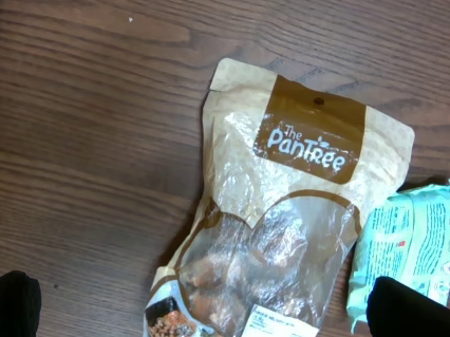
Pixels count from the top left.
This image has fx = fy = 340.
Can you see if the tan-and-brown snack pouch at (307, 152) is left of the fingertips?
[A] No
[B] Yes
A
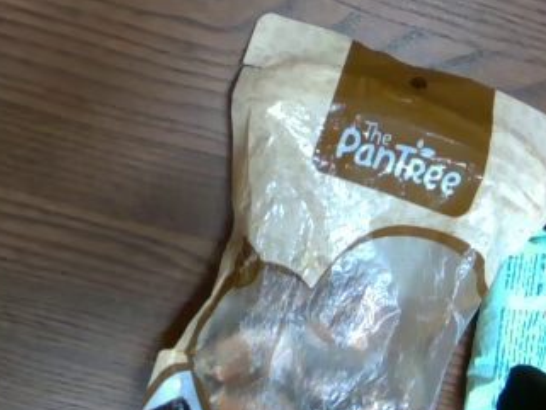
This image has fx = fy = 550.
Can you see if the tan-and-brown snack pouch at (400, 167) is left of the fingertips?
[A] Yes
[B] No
B
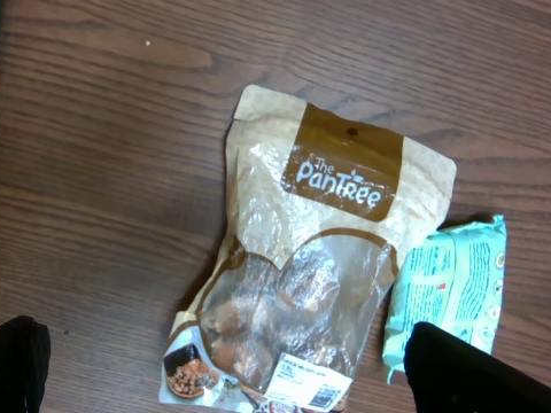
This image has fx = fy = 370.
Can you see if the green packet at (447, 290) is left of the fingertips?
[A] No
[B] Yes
A
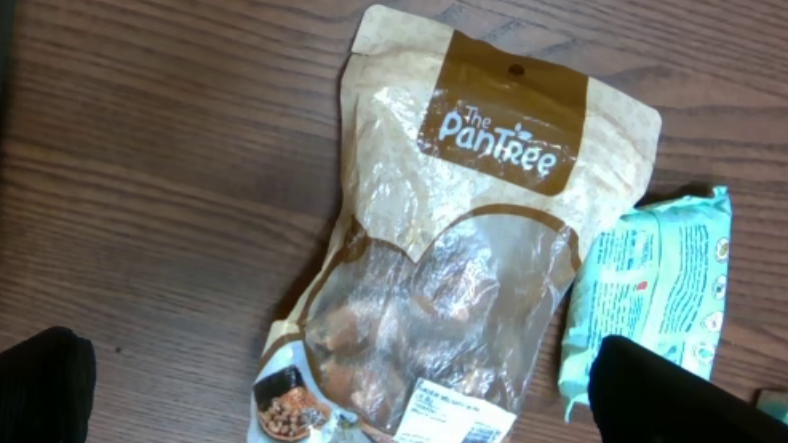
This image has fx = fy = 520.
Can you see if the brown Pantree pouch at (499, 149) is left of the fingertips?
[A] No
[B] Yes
A
